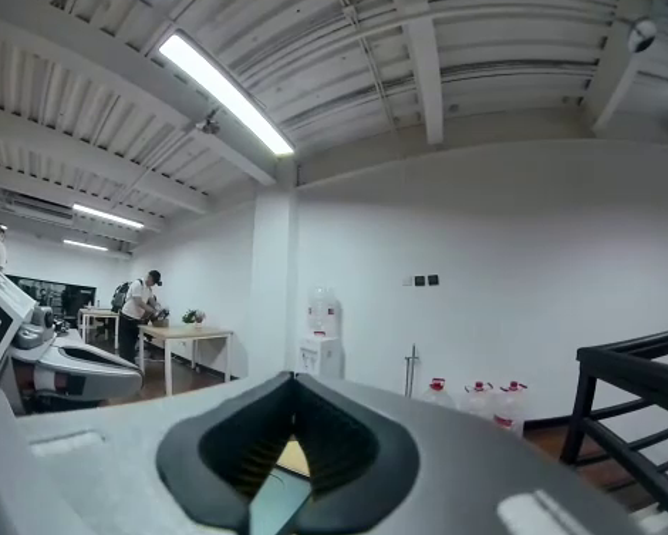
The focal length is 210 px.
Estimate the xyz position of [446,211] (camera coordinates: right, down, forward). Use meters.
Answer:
(0.990, -0.481, 1.777)

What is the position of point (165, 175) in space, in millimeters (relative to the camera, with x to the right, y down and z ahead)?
(-2252, -1294, 2220)

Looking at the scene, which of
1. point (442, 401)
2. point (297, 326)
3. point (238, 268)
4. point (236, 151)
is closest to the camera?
point (442, 401)

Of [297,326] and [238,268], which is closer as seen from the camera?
[297,326]

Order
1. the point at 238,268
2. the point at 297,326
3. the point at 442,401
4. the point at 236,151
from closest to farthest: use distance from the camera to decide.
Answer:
the point at 442,401, the point at 236,151, the point at 297,326, the point at 238,268

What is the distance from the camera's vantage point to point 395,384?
1705mm

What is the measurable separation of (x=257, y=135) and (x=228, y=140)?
490 mm

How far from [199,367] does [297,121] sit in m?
3.444

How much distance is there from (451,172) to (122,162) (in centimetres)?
360.4

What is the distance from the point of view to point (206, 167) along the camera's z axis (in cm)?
224.5

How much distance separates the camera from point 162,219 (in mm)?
3381

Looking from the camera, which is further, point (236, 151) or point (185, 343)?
point (185, 343)

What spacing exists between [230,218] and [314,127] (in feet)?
5.457

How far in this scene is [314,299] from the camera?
1867 millimetres

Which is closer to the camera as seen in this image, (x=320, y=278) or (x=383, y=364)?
(x=383, y=364)

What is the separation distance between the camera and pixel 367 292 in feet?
6.363

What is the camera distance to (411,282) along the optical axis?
1.813m

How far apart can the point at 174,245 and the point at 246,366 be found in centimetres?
265.6

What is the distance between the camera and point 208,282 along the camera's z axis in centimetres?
272.9

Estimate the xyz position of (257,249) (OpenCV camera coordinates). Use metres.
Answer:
(-0.824, -0.198, 2.213)

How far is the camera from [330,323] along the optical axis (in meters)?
1.833

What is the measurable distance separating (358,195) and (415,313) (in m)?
1.222

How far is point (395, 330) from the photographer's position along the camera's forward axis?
1797 mm
